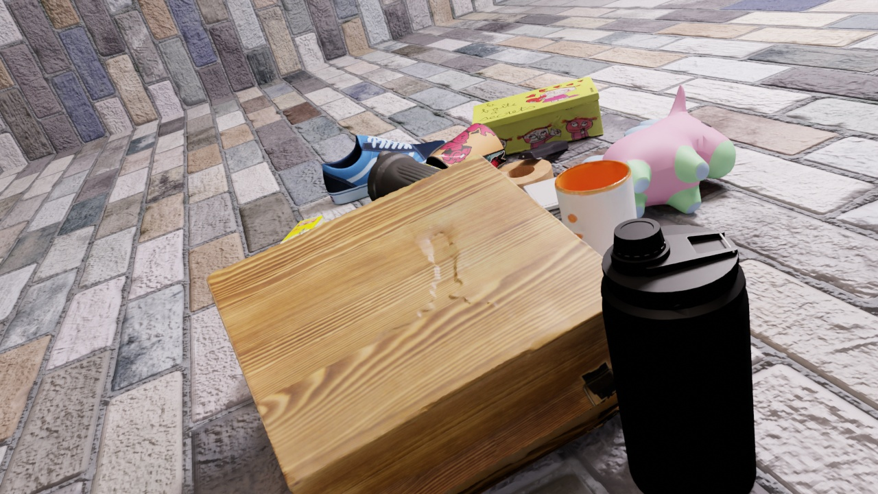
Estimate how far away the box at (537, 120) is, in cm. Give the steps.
Edge pixels: (473, 123), (599, 96)
Physical size across the line of sight ≈ 22.9 cm
Apparent size = √((599 − 473)² + (123 − 96)²) = 129 px
Focal length ≈ 630 px
Distance from the camera = focal length × physical size / apparent size = 630 × 22.9 / 129 = 111.8 cm
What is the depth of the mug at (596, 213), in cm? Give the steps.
Edge pixels: (602, 159), (602, 255)
Physical size across the line of sight ≈ 10.8 cm
Apparent size = 255 − 159 = 96 px
Distance from the camera = focal length × physical size / apparent size = 630 × 10.8 / 96 = 70.9 cm
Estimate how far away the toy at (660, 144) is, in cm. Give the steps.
Edge pixels: (636, 216), (726, 136)
Physical size across the line of sight ≈ 15.2 cm
Apparent size = √((726 − 636)² + (216 − 136)²) = 120 px
Distance from the camera = focal length × physical size / apparent size = 630 × 15.2 / 120 = 79.8 cm
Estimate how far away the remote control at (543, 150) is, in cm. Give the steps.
Edge pixels: (519, 159), (568, 142)
Physical size across the line of sight ≈ 8.2 cm
Apparent size = √((568 − 519)² + (159 − 142)²) = 52 px
Distance from the camera = focal length × physical size / apparent size = 630 × 8.2 / 52 = 99.3 cm
